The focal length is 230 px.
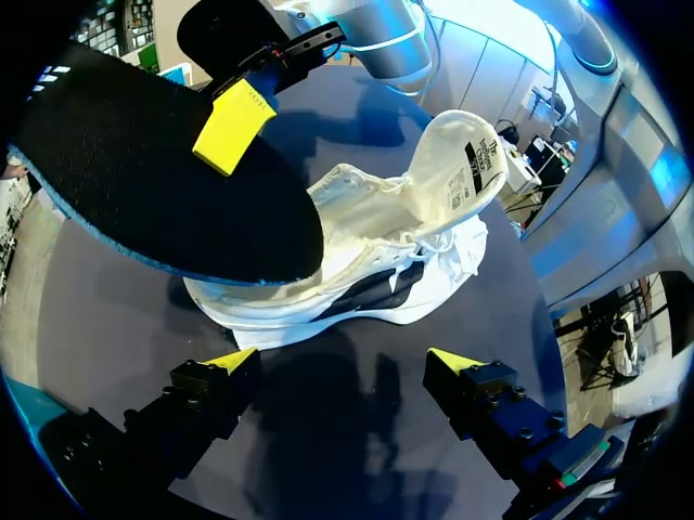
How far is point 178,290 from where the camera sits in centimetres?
20.3

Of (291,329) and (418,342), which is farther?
(418,342)

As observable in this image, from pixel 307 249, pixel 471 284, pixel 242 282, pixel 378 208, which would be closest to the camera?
pixel 242 282

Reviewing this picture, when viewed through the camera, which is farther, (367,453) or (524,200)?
(524,200)

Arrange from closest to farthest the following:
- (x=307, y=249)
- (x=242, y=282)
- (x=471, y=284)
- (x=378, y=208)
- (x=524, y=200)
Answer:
(x=242, y=282) → (x=307, y=249) → (x=378, y=208) → (x=471, y=284) → (x=524, y=200)

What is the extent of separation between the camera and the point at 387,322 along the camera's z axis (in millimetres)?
216

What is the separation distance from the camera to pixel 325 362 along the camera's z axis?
0.632 feet

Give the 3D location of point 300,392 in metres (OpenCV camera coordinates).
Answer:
(-0.039, 0.112, 0.177)

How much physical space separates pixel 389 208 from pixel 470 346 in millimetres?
170

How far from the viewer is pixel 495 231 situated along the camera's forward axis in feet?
0.971

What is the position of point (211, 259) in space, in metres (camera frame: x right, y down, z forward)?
(-0.042, -0.002, 0.064)

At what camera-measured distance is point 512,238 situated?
29.5 cm

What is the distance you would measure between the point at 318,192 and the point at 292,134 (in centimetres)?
28.0

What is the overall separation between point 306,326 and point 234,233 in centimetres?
12.2

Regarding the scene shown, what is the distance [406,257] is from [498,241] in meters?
0.245

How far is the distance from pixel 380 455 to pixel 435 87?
2.474 meters

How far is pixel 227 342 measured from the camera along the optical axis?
188 millimetres

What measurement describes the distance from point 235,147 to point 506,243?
36.2 cm

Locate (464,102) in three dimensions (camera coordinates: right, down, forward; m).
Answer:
(1.227, -1.676, 1.672)

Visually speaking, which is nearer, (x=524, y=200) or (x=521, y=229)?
(x=521, y=229)

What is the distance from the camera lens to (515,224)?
874mm

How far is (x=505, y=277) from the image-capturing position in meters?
0.258

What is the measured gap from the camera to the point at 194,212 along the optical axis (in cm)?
6.2
